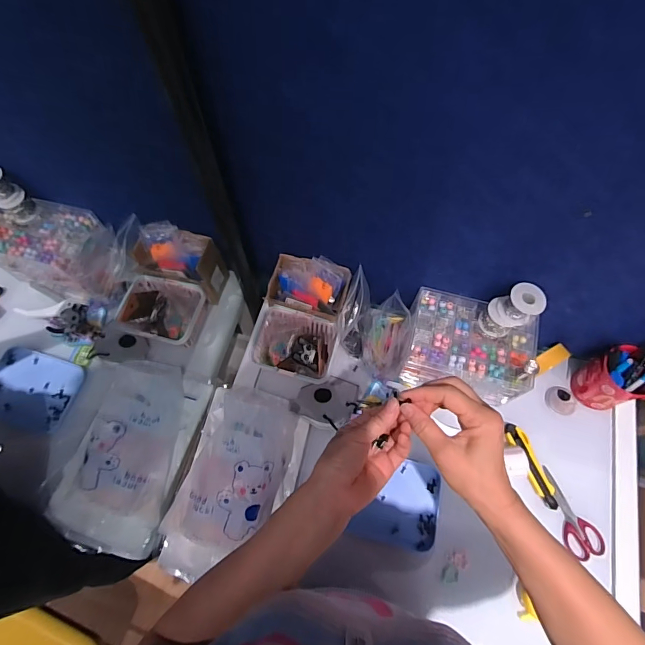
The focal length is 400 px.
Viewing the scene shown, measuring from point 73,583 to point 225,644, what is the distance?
2.211 feet

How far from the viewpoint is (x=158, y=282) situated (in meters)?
0.846

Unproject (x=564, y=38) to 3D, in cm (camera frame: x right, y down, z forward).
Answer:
(21.0, -24.6, 36.2)

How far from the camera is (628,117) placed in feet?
1.321

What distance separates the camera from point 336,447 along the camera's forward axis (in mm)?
412

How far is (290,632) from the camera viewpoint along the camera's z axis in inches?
12.28

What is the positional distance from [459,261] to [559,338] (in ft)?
0.940

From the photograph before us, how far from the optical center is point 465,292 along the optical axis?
725 millimetres

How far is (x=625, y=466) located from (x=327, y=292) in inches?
25.19

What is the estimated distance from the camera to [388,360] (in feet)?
2.662

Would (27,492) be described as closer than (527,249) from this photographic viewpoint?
No

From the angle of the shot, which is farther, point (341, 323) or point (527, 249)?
point (341, 323)

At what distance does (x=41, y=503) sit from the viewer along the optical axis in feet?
2.292

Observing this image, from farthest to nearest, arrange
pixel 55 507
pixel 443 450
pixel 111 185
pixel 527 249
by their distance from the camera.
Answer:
1. pixel 111 185
2. pixel 55 507
3. pixel 527 249
4. pixel 443 450

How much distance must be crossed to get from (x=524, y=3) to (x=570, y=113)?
0.122 meters

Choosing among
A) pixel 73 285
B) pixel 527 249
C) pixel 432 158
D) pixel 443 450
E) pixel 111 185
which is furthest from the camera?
pixel 73 285

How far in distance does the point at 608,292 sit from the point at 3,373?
112.8 centimetres

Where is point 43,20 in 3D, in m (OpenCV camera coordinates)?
(-0.378, -0.409, 0.540)

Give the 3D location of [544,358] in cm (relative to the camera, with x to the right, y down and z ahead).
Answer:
(41.2, 6.8, 76.0)

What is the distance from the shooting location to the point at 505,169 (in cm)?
49.1

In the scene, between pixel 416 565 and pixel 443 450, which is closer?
pixel 443 450

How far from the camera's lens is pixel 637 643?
34.1 centimetres

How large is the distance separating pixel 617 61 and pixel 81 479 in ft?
2.953
